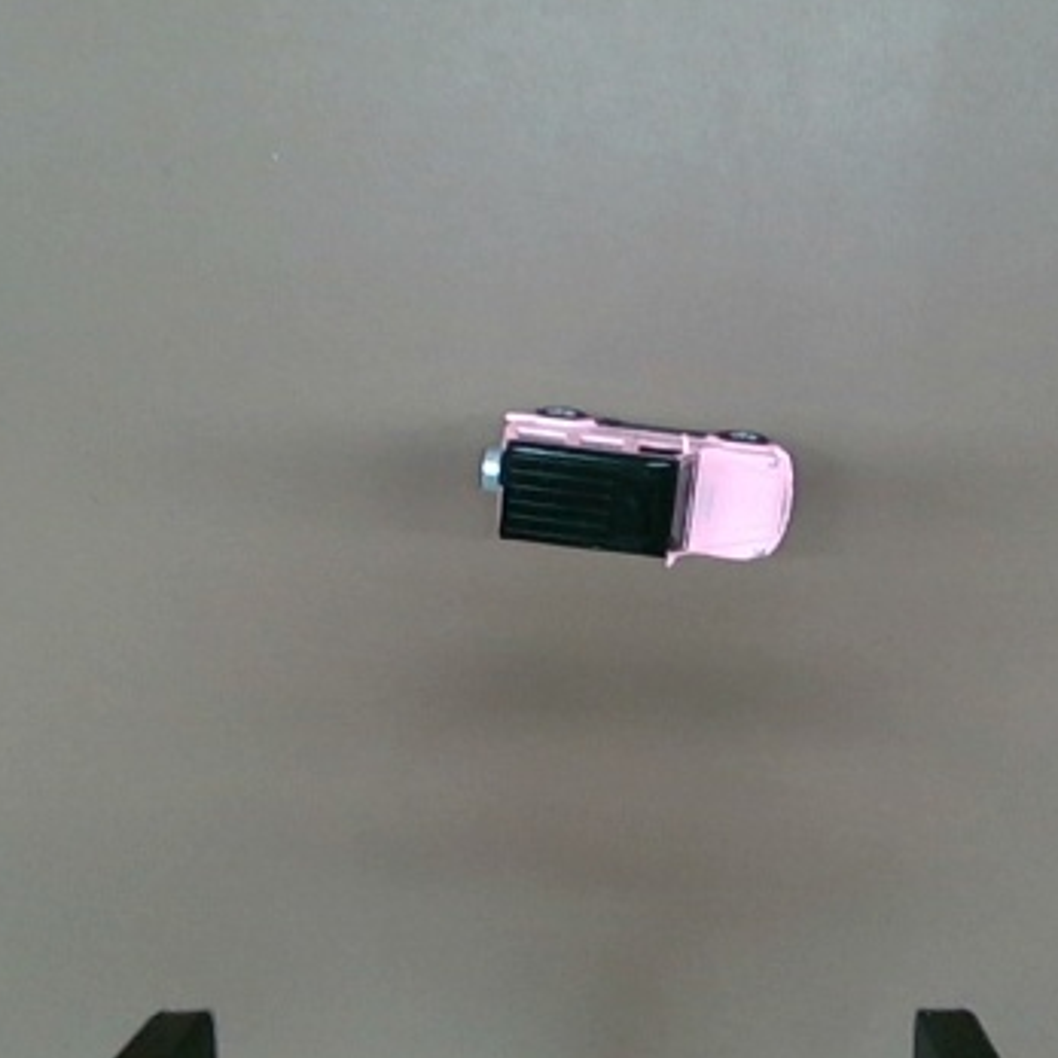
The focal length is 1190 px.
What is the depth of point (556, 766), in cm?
57.5
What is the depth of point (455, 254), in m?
0.50
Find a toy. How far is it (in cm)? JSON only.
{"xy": [583, 483], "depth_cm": 48.6}
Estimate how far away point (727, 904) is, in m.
0.60
